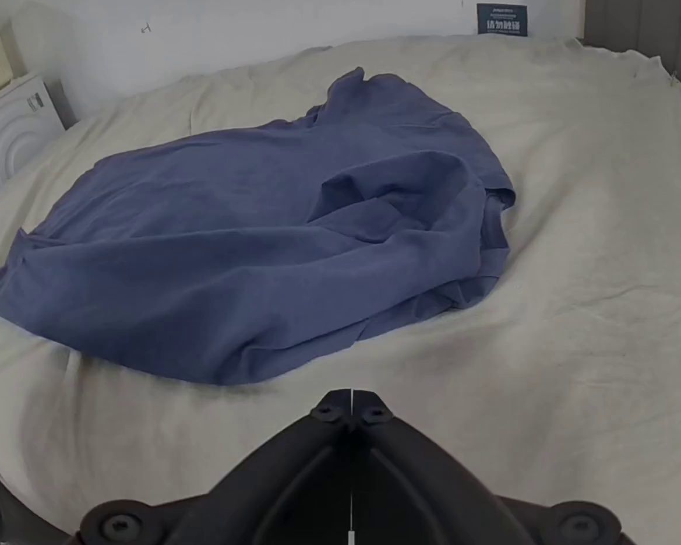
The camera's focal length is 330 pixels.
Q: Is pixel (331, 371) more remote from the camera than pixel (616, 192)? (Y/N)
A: N
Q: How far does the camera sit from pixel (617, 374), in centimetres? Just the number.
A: 14.5
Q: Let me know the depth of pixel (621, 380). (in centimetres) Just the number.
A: 14.3
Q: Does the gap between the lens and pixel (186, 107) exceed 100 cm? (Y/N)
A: N
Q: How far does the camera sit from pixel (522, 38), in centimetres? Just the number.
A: 67.8
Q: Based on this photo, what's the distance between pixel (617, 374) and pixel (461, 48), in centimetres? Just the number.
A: 77.8
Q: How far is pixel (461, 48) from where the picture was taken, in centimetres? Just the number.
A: 63.1
